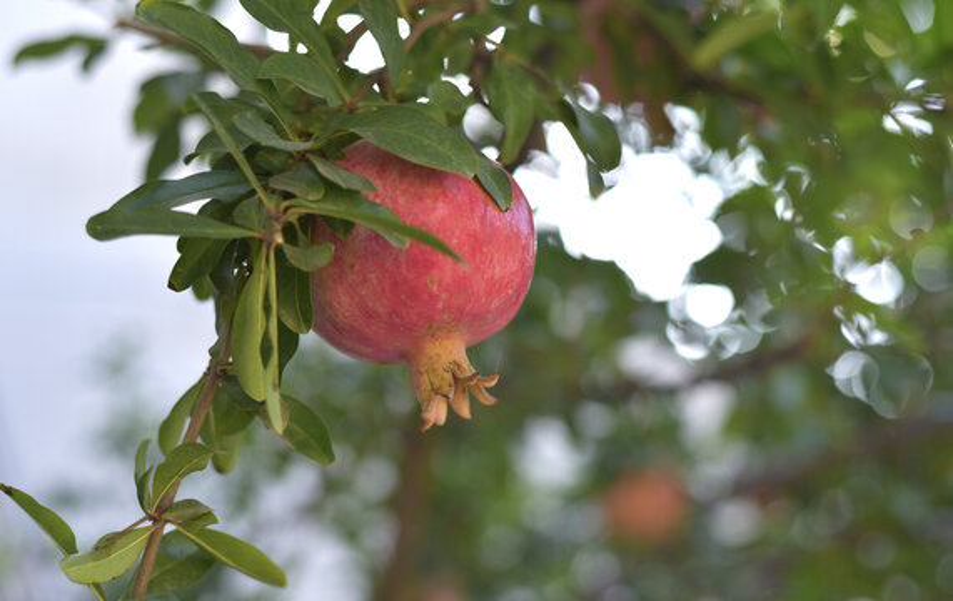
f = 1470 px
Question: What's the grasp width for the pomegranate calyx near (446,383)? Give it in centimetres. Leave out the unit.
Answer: 3.0

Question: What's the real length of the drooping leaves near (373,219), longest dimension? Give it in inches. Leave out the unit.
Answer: 2.2

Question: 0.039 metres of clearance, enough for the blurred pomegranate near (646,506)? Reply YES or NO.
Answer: NO

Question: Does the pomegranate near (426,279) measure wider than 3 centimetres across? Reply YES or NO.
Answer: YES

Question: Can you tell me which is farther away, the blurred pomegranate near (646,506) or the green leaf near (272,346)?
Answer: blurred pomegranate

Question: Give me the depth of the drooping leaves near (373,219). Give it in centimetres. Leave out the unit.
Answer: 46.8

